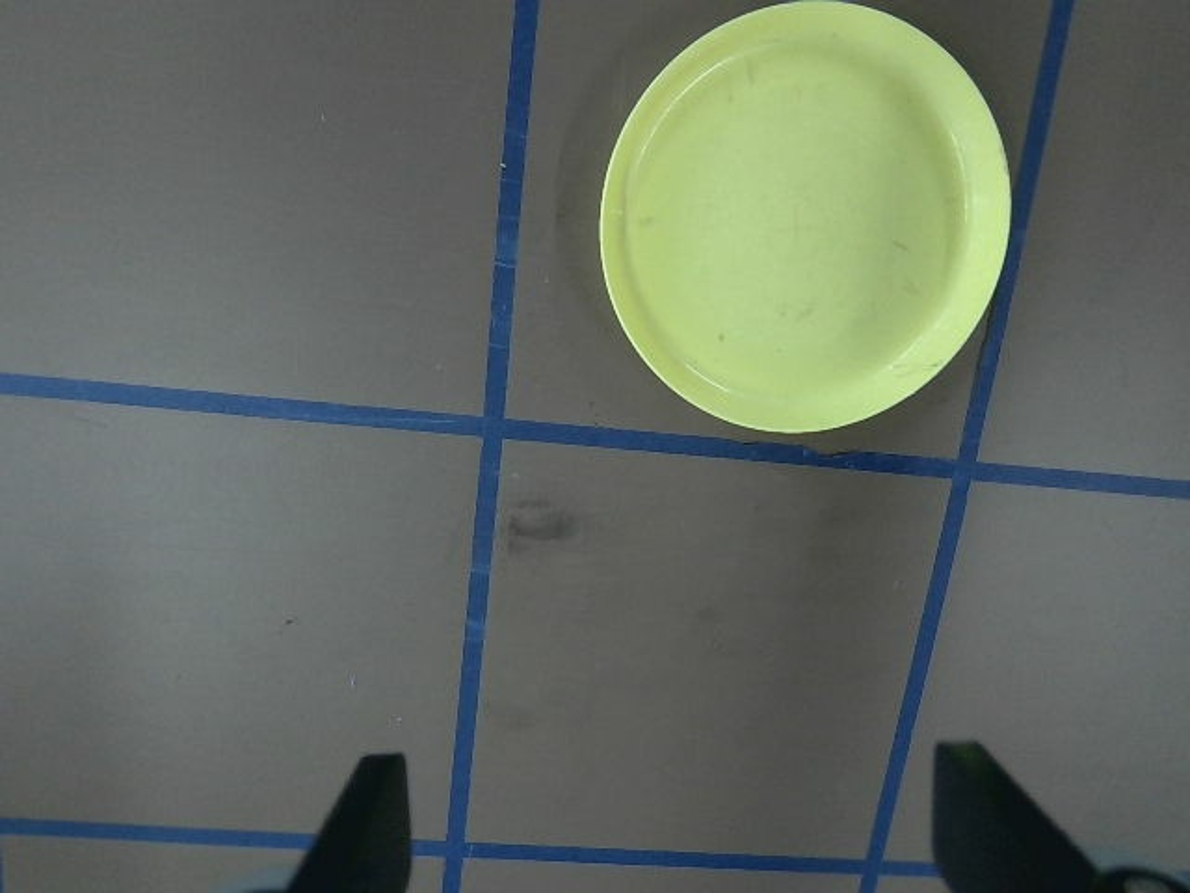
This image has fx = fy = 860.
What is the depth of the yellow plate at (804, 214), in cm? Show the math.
Actual span ≈ 18.5 cm
Edge pixels: (601, 215), (1008, 215)
Apparent span = 1008 - 601 = 407 px
Depth = focal length · actual span / apparent span = 860 · 18.5 / 407 = 39.1 cm
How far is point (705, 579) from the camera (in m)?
0.440
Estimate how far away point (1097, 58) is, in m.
0.389
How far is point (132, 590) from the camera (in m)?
0.421
